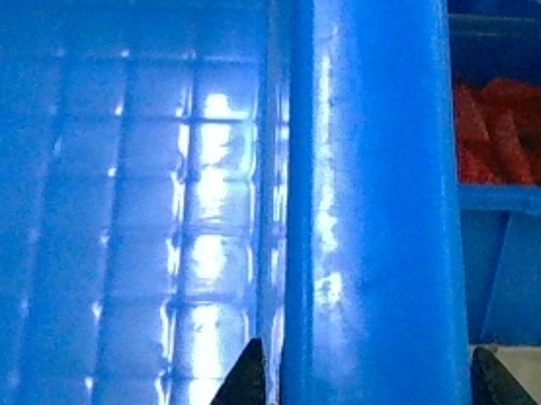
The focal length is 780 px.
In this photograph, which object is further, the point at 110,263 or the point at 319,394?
the point at 110,263

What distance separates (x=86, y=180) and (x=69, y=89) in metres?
0.032

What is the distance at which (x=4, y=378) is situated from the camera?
0.224 metres

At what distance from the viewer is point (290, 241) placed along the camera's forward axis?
7.8cm

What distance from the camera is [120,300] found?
23.4cm

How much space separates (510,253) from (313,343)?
2.195 feet

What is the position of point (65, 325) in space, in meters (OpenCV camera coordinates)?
(-0.059, 0.036, 0.230)

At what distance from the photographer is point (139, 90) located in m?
0.256

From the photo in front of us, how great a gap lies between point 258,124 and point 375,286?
0.182 m

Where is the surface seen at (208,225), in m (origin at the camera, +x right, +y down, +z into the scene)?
(-0.019, 0.007, 0.242)

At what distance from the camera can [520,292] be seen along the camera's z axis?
28.81 inches

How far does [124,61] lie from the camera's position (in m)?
0.259

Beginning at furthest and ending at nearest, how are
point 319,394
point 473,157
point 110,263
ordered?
point 473,157
point 110,263
point 319,394

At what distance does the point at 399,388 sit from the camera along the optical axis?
0.072 meters

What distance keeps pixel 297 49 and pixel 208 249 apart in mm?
159

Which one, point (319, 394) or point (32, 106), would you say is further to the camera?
point (32, 106)

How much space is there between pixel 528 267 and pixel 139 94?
0.546 meters

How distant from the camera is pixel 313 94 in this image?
0.082m

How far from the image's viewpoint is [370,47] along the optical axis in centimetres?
8.4

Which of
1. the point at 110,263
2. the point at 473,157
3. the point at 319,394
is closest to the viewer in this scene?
the point at 319,394

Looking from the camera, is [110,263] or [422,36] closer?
[422,36]

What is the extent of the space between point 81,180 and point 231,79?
0.193 ft

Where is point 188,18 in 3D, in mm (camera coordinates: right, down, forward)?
(-28, -62, 266)
